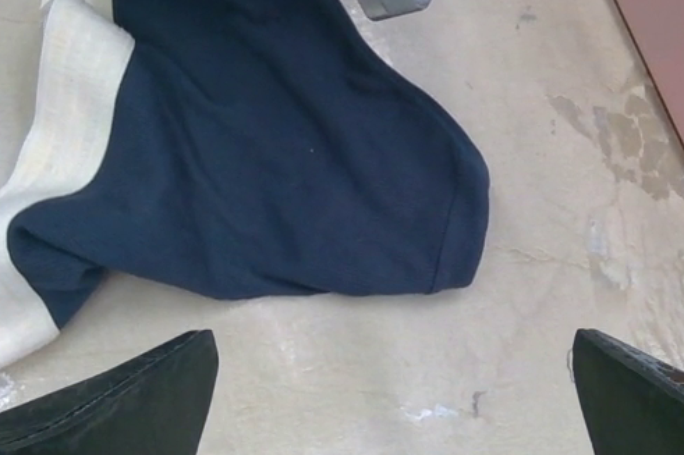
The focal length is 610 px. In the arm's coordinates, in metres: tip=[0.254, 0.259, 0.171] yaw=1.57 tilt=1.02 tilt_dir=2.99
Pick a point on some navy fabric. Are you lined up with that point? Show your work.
Navy fabric: pixel (290, 182)
Spot straight below the gripper: (312, 347)
Error right in the picture ≈ -0.014 m
Error up in the picture ≈ 0.082 m
Picture right, in the arm's axes = (cos(yaw), sin(yaw)) = (cos(1.57), sin(1.57)) = (0.001, 1.000)
Picture up, in the arm's axes = (-sin(yaw), cos(yaw)) = (-1.000, 0.001)
Move = error right × picture right + error up × picture up = -0.014 × (0.001, 1.000) + 0.082 × (-1.000, 0.001) = (-0.082, -0.014) m
New position = tip + move = (0.254, 0.259) + (-0.082, -0.014) = (0.172, 0.245) m
Distance to move = √((-0.082)² + (-0.014)²) = 0.083 m
Lined up (within 0.02 m)? 0.083 ≥ 0.02, so no
